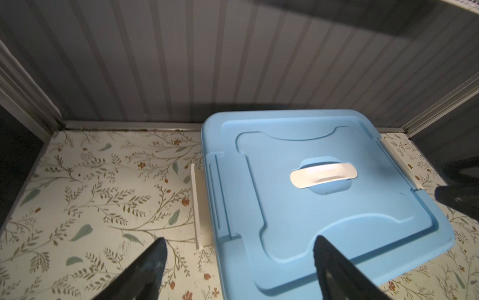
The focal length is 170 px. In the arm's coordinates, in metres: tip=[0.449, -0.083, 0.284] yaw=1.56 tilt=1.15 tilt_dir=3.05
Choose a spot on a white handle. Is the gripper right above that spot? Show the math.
White handle: at (323, 175)
Where the gripper would land: (223, 266)
Offset right in the picture ≈ 0.136 m
Offset up in the picture ≈ 0.101 m
Picture right, in the arm's axes = (cos(yaw), sin(yaw)) = (cos(1.56), sin(1.56)) = (0.011, 1.000)
Picture up, in the arm's axes = (-sin(yaw), cos(yaw)) = (-1.000, 0.011)
Move = offset right × picture right + offset up × picture up = 0.136 × (0.011, 1.000) + 0.101 × (-1.000, 0.011) = (-0.100, 0.137) m
Target = tip + move = (0.449, -0.083) + (-0.100, 0.137) = (0.349, 0.054) m
Distance to move = √((-0.100)² + 0.137²) = 0.170 m
Lined up (within 0.02 m)? 0.170 ≥ 0.02, so no
